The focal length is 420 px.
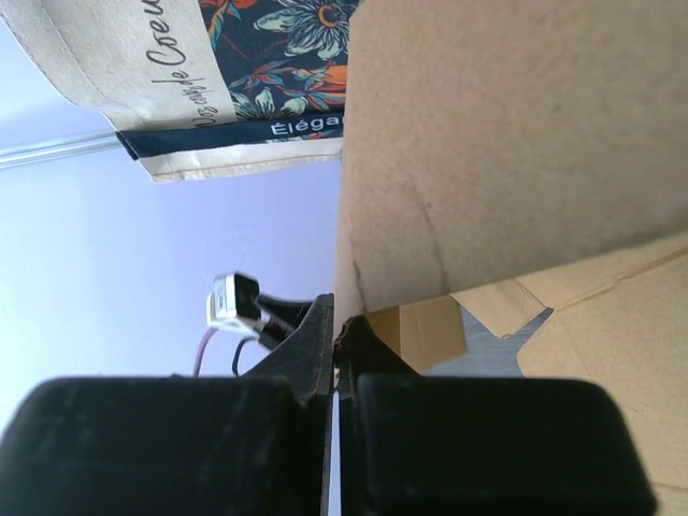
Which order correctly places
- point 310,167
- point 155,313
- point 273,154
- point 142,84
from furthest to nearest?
point 310,167, point 155,313, point 273,154, point 142,84

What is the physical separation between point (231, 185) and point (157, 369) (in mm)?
355

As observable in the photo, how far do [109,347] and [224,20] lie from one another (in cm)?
65.6

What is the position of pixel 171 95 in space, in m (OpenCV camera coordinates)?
(-0.128, -0.119, 0.308)

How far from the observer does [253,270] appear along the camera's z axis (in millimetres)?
770

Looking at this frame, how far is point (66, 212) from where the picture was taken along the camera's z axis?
2.498 feet

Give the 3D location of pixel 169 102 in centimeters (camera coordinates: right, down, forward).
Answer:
(-13.7, -12.0, 32.5)

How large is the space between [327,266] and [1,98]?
0.576m

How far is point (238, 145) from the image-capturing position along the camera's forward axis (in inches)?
16.44

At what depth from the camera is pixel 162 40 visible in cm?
25.1

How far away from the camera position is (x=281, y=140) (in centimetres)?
41.0

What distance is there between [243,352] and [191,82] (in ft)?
1.780

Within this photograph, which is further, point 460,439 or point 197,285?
point 197,285

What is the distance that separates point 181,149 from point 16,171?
593mm

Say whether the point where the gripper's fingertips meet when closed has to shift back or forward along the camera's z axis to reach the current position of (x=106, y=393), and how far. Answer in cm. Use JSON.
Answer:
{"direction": "back", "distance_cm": 11.6}

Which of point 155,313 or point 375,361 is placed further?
point 155,313

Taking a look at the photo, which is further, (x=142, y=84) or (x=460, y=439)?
(x=142, y=84)

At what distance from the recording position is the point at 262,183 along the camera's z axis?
80.2 cm

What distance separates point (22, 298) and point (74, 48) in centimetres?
66.2

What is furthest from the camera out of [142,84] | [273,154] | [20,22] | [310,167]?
[310,167]

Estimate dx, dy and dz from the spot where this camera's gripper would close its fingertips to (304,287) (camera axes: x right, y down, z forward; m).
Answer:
(-0.072, 0.037, 0.623)

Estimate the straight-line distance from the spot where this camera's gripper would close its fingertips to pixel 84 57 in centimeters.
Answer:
23.1

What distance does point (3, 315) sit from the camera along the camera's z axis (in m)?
0.722

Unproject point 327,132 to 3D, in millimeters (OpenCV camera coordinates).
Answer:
(-18, -120, 406)

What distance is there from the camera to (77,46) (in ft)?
0.802

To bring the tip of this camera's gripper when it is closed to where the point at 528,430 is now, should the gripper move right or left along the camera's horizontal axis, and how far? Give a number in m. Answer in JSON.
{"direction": "right", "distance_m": 0.017}

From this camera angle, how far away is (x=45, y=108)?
679 millimetres
